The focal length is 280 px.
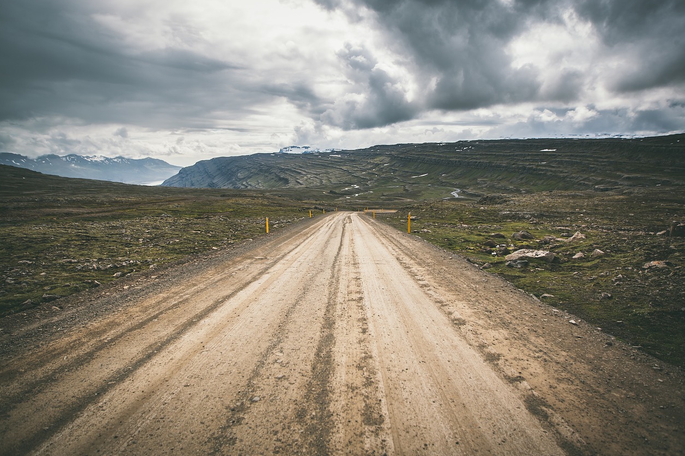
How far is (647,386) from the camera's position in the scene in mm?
4794

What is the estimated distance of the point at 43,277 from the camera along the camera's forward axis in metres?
9.77

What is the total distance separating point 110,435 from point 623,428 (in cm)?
706

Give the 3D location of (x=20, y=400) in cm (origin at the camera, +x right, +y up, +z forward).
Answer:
(-491, -264, 417)

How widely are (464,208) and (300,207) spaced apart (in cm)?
4321

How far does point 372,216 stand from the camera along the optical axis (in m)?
48.3

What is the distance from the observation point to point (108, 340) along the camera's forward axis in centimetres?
599

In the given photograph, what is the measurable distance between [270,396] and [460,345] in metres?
4.05

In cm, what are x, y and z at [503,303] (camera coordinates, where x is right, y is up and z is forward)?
(484, -229, 831)

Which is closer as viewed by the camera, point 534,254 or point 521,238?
point 534,254

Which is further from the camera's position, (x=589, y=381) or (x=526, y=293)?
(x=526, y=293)

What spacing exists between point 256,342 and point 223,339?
756 millimetres

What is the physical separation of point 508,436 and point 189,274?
11.0 metres

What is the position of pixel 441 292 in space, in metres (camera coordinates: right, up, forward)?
(3.26, -2.14, 9.13)

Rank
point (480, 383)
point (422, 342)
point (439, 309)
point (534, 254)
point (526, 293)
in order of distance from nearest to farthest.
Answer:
point (480, 383) < point (422, 342) < point (439, 309) < point (526, 293) < point (534, 254)

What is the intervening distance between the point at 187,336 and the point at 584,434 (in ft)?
23.8

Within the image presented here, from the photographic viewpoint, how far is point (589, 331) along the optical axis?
6.72 m

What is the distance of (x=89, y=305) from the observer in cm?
788

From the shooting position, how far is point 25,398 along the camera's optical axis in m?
4.23

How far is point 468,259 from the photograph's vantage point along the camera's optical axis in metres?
14.1

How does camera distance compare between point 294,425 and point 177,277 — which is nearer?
point 294,425

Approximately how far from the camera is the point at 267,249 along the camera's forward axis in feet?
53.3

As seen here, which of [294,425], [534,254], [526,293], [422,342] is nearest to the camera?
[294,425]
